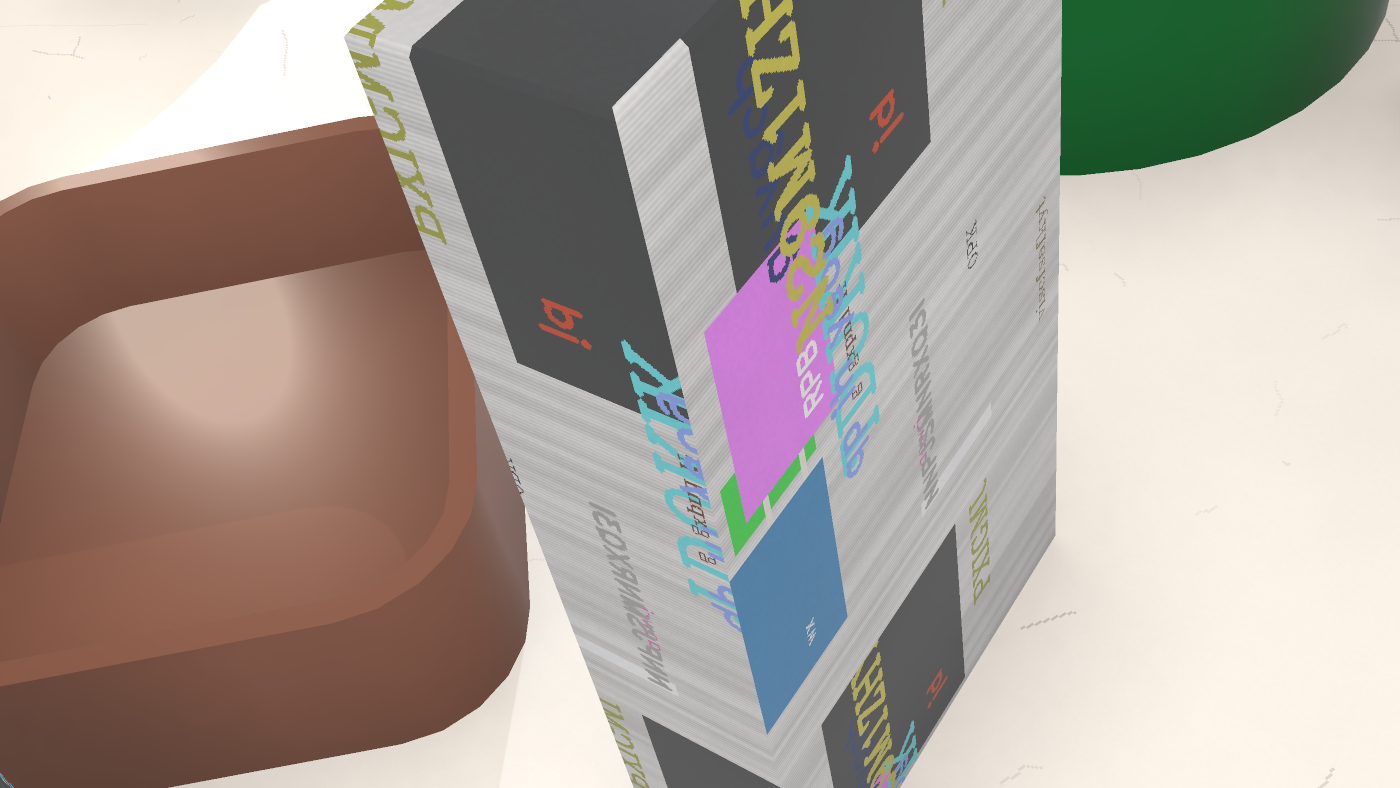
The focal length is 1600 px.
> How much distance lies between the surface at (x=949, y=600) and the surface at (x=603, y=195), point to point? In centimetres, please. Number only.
13.8
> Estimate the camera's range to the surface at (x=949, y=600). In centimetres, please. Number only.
26.5
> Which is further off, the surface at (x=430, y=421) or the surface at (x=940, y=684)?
surface at (x=430, y=421)
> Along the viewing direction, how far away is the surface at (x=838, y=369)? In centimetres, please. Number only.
19.7
